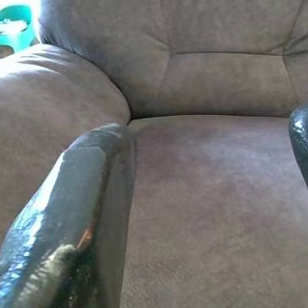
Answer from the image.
What's the depth of the seat cushion at (224, 210) in this frame (mm)? Number only.
446
What's farther from the viewpoint: pixel (155, 147) or pixel (200, 277)?
pixel (155, 147)
Depth reading at pixel (224, 185) (mm)? Number only.
485
Depth reading at pixel (217, 86) (mm)? Number only.
747
